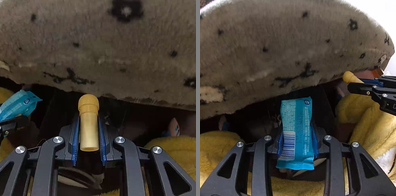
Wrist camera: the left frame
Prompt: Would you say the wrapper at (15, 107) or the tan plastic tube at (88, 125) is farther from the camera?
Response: That's the wrapper.

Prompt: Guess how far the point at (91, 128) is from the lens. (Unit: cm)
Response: Roughly 10.5cm.

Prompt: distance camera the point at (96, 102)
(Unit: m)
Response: Approximately 0.123m.

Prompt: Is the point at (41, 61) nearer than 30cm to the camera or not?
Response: Yes.

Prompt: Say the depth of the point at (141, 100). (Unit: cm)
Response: It's 21.6cm away.

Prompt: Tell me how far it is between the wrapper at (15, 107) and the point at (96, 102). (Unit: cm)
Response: 11.5cm

